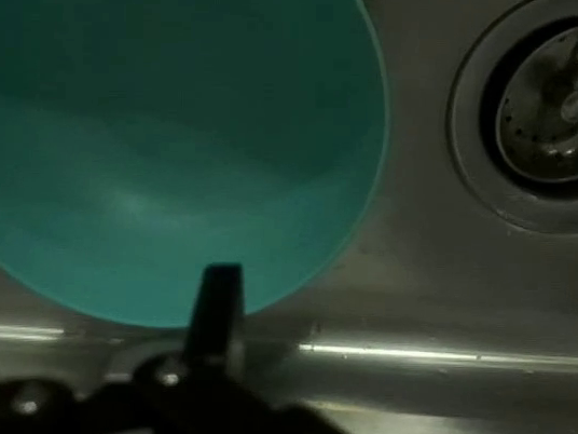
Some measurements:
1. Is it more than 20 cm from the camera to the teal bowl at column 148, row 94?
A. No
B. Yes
B. Yes
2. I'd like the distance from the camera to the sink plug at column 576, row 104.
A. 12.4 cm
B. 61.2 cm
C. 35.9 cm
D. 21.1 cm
C. 35.9 cm
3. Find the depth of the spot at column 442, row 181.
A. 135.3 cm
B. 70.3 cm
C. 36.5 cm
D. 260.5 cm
C. 36.5 cm
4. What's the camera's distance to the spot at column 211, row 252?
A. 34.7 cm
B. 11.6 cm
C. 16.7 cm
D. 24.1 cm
A. 34.7 cm
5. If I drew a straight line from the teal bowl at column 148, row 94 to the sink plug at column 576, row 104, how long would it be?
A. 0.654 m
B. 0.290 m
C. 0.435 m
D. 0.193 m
D. 0.193 m
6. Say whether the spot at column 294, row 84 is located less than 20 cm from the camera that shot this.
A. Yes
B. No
B. No
